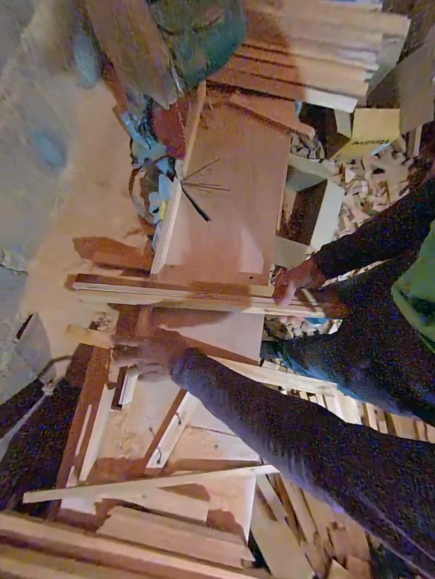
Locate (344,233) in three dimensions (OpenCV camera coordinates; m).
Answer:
(0.821, -0.361, 1.483)

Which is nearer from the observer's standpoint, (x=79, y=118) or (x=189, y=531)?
(x=189, y=531)

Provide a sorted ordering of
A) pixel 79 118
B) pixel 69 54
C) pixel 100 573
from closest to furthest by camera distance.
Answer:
pixel 100 573 < pixel 69 54 < pixel 79 118

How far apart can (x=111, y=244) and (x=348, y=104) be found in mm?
899

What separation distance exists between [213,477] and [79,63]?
92.9cm

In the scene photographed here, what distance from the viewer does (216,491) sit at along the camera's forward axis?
0.47m

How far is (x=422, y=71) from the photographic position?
1.13 metres

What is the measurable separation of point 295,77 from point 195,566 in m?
1.22

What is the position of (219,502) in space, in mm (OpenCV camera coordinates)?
(4, 434, 466)

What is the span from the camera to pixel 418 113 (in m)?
1.30

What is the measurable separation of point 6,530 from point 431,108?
2.37m

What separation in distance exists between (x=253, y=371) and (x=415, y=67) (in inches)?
65.39

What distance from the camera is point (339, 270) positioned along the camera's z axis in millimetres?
514

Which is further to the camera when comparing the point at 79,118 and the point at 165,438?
the point at 79,118

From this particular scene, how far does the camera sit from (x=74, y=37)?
44.7 cm

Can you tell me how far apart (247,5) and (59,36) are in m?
0.39

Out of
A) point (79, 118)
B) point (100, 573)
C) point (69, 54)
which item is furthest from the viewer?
point (79, 118)

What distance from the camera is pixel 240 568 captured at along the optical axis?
43.2 cm

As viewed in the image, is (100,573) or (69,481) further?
(69,481)

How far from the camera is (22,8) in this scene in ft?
1.29

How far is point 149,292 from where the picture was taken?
1.680ft

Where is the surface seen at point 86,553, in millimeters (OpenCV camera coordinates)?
(-249, 502, 435)

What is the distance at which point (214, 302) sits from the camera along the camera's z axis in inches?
20.61
